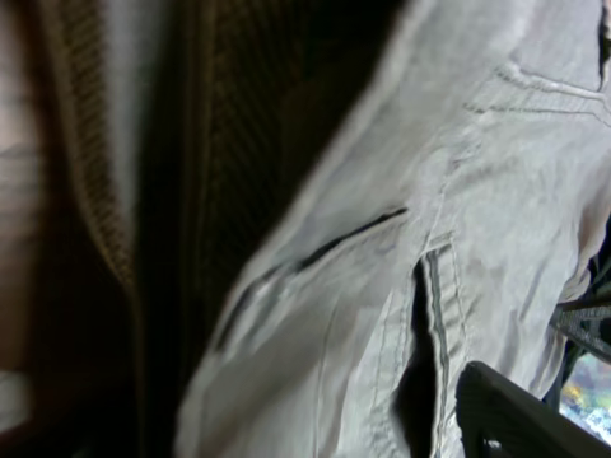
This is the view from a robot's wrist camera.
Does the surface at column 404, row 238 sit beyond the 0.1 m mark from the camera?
Yep
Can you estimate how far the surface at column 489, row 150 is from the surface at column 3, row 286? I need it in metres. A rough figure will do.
~0.18 m
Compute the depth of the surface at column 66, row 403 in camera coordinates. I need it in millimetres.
The surface at column 66, row 403 sits about 79 mm away.
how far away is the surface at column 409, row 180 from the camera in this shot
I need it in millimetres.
That's 133 mm.
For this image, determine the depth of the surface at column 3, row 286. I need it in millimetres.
It's 66 mm away.
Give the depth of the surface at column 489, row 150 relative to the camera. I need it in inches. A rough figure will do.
7 in, roughly.
